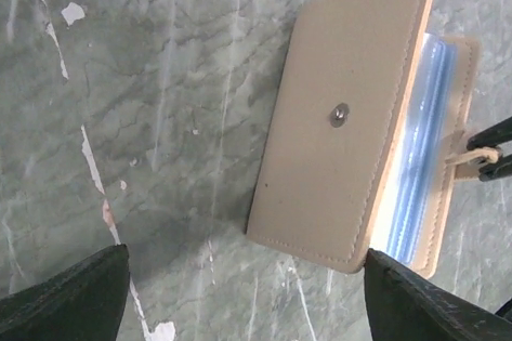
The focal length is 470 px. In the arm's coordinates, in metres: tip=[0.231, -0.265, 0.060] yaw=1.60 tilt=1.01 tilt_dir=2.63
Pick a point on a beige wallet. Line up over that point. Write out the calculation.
Beige wallet: pixel (337, 129)
Going straight down, the gripper lands at: (171, 237)
Error right in the picture ≈ 0.043 m
Error up in the picture ≈ 0.043 m
Picture right, in the arm's axes = (cos(yaw), sin(yaw)) = (cos(1.60), sin(1.60)) = (-0.029, 1.000)
Picture up, in the arm's axes = (-sin(yaw), cos(yaw)) = (-1.000, -0.029)
Move = error right × picture right + error up × picture up = 0.043 × (-0.029, 1.000) + 0.043 × (-1.000, -0.029) = (-0.044, 0.042) m
Target = tip + move = (0.231, -0.265) + (-0.044, 0.042) = (0.187, -0.223) m
Distance to move = √((-0.044)² + 0.042²) = 0.061 m
Lined up before moving (within 0.02 m)? 0.061 ≥ 0.02, so no
